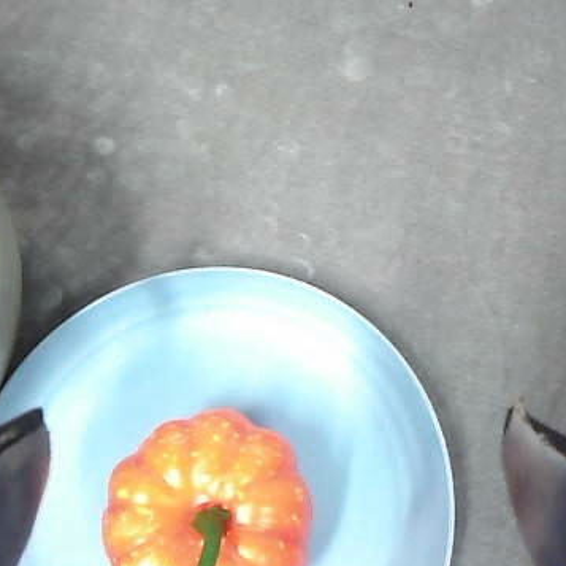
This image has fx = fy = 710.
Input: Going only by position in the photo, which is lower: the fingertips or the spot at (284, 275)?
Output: the fingertips
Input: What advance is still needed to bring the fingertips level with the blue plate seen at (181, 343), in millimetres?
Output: ~187 millimetres
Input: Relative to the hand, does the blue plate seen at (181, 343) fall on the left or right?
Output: left
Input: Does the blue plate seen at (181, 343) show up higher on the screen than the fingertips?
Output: yes
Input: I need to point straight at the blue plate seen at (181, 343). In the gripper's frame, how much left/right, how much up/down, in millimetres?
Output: 44 millimetres to the left / 71 millimetres down
